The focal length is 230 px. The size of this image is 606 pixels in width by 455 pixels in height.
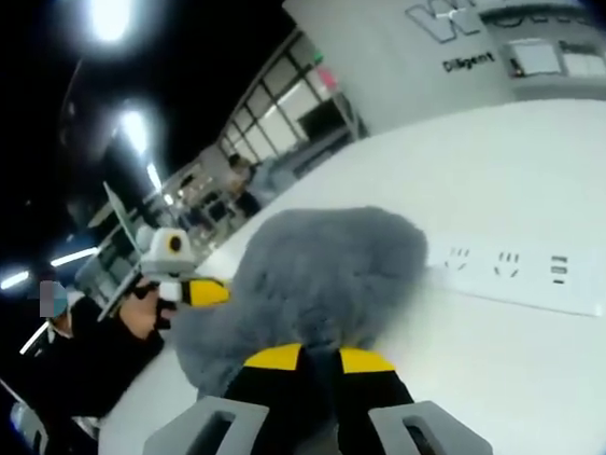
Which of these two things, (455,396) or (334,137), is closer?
(455,396)

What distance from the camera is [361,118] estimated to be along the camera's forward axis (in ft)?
7.925

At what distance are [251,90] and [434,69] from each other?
3.589 metres

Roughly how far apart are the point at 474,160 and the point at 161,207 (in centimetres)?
595.3

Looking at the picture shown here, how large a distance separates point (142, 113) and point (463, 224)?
4.197 metres

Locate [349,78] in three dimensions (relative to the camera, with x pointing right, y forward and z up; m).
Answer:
(0.496, 2.145, 1.699)

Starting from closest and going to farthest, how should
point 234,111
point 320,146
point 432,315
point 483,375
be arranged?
point 483,375 < point 432,315 < point 320,146 < point 234,111

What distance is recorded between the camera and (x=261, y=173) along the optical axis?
96.21 inches

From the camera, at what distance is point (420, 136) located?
55.0cm

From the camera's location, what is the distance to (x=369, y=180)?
46.9 centimetres

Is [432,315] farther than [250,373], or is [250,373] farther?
[432,315]

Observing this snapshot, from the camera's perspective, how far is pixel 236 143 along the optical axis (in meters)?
5.573

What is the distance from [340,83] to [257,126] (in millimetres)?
2871

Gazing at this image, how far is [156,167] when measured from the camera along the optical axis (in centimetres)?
457.8

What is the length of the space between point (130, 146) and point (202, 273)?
4.191 m

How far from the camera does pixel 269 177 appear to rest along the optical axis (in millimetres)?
2331

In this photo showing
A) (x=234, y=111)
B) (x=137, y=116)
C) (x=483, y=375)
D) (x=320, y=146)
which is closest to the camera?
(x=483, y=375)

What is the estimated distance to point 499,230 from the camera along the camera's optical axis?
160 mm

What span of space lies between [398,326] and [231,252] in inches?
21.05

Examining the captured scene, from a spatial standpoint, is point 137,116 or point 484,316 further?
point 137,116

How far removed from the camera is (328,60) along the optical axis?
2.114m

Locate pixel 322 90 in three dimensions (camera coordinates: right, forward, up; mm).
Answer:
(280, 3144, 2187)

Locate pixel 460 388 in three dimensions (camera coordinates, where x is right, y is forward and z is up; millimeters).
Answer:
(94, 86, -96)
